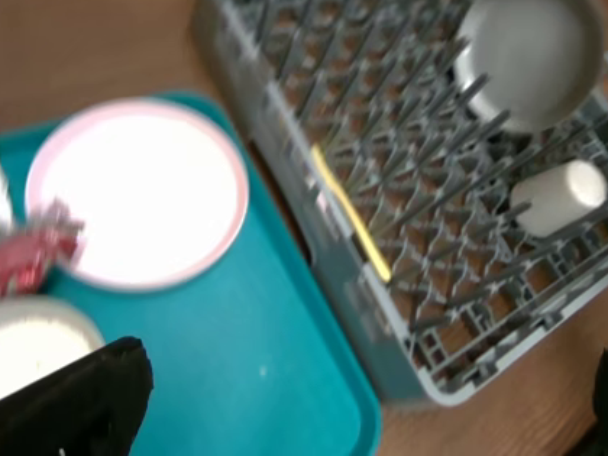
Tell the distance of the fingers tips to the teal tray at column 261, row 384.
around 37 centimeters
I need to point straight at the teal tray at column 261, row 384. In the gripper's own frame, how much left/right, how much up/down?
10 centimeters left, 27 centimeters down
